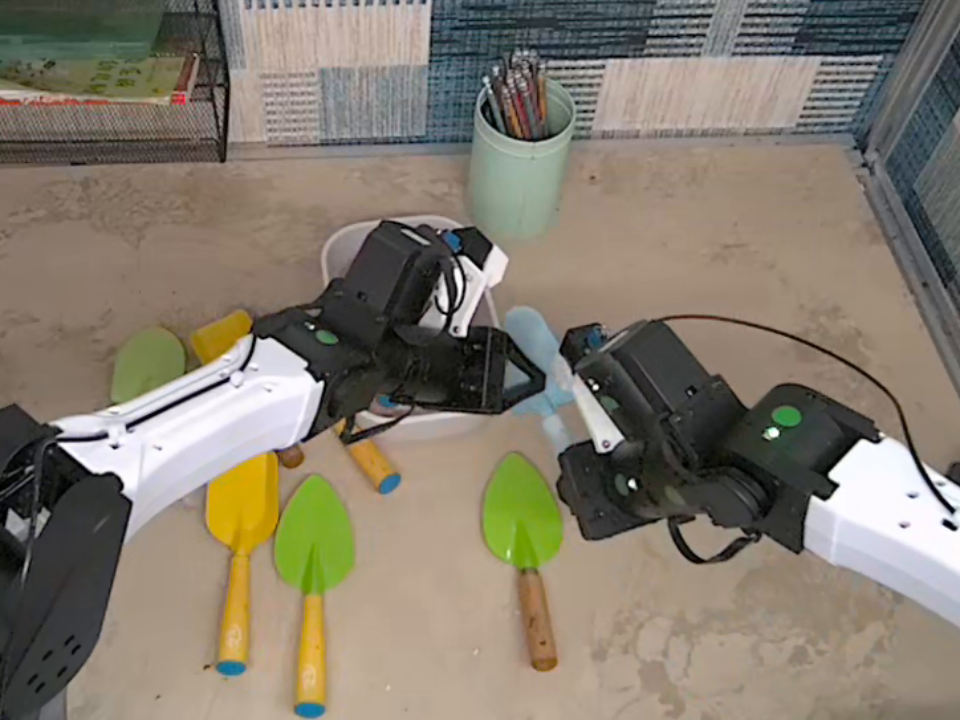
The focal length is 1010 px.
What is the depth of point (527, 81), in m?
1.035
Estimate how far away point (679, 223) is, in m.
1.169
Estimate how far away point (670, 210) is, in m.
1.175
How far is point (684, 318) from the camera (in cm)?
73.8
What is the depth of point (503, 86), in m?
1.053
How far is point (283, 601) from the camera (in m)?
0.888
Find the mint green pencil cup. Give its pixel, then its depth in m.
(515, 179), 1.080 m
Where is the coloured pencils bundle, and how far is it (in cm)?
(516, 86), 104.7 cm
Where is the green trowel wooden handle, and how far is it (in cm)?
(520, 520), 92.4 cm
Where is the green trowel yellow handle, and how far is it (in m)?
(314, 542), 0.918 m
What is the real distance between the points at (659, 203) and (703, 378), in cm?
58.7
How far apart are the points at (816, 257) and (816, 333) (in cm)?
11.3
